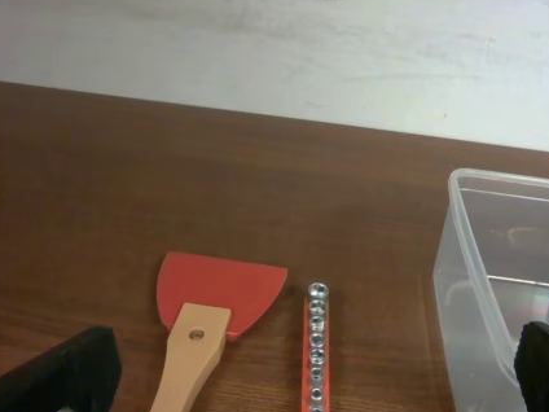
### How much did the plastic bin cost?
Can't tell from the photo.

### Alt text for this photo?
A spatula-like tool, a rail of metal sockets and a clear plastic bin sit on a wooden surface.

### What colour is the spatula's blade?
The spatula's blade is red.

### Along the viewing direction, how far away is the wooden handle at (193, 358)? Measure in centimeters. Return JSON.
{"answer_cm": 26.7}

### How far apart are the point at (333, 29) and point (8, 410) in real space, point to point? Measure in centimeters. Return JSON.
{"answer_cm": 55.8}

